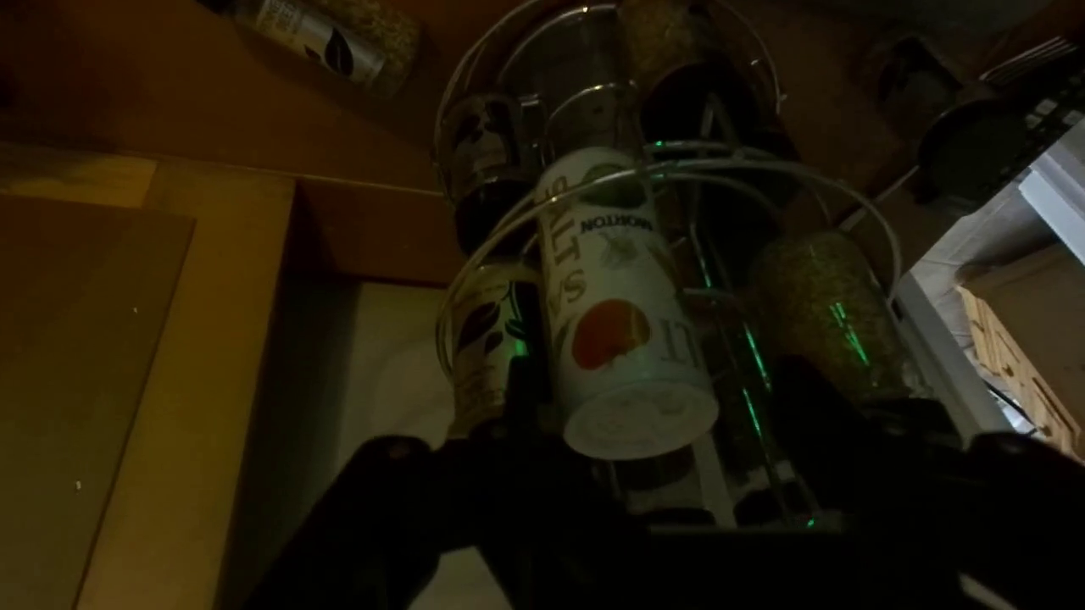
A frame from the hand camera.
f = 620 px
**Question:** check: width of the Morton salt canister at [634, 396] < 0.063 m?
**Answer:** Yep

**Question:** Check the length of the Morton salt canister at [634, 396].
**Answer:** 0.078 m

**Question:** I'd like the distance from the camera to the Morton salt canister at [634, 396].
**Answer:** 0.152 m

